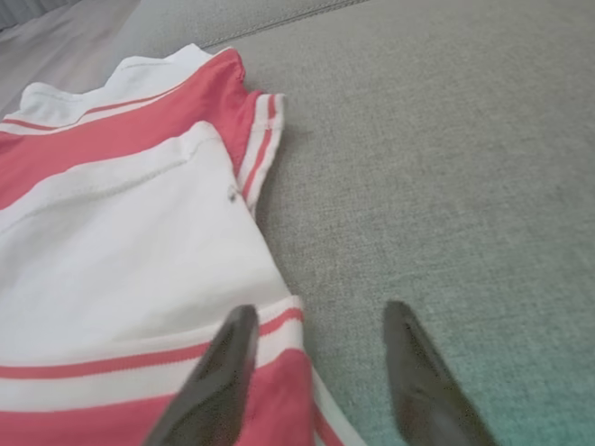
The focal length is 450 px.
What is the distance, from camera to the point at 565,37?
0.696ft

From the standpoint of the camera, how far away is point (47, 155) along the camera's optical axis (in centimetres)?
24.1

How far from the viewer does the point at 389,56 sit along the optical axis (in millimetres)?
240

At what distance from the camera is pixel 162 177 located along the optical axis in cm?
19.3

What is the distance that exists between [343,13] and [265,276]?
0.844 ft

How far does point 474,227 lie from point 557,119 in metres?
0.064

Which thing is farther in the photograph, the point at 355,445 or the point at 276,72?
the point at 276,72

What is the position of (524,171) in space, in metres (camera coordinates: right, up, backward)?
(0.076, 0.017, -0.150)

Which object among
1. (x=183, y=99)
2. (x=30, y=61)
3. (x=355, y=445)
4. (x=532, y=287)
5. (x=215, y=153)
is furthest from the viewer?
(x=30, y=61)

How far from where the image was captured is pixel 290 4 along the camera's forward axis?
534 mm

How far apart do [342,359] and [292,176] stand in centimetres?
8.5

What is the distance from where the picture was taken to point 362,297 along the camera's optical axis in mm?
130

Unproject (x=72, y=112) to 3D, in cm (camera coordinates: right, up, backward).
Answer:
(-13.7, 6.7, -28.6)

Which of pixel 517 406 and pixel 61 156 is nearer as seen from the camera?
pixel 517 406

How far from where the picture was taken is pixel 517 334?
110 millimetres

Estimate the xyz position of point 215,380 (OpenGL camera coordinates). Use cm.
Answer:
(-1.6, -3.0, -8.4)

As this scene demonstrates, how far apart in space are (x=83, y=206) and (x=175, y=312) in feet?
0.274

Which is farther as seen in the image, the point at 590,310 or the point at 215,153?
the point at 215,153

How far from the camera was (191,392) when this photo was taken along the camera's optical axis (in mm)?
81

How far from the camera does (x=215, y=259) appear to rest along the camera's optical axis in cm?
14.4

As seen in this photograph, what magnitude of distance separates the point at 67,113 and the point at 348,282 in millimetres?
235

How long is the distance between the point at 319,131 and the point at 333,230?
6.3 centimetres

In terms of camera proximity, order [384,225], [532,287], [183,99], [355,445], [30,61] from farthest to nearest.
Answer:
[30,61]
[183,99]
[384,225]
[532,287]
[355,445]
